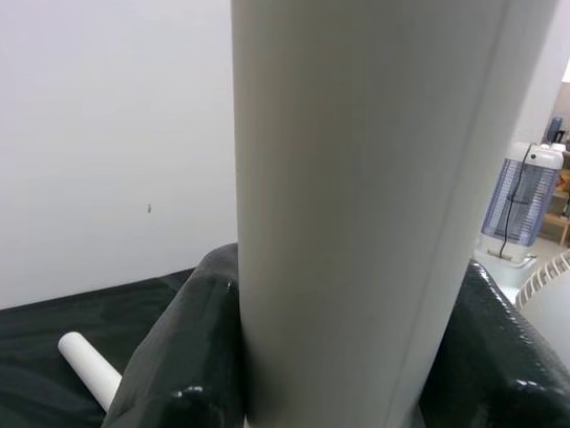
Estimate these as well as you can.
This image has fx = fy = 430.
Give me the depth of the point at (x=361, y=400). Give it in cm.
~6.2 centimeters
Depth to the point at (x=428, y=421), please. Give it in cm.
~6.8 centimeters
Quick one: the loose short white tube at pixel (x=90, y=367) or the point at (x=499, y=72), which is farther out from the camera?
The loose short white tube at pixel (x=90, y=367)
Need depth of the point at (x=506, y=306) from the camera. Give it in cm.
~6.4 centimeters
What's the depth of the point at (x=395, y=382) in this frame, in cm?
~6.2 centimeters
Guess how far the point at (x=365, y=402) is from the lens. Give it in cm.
~6.3 centimeters
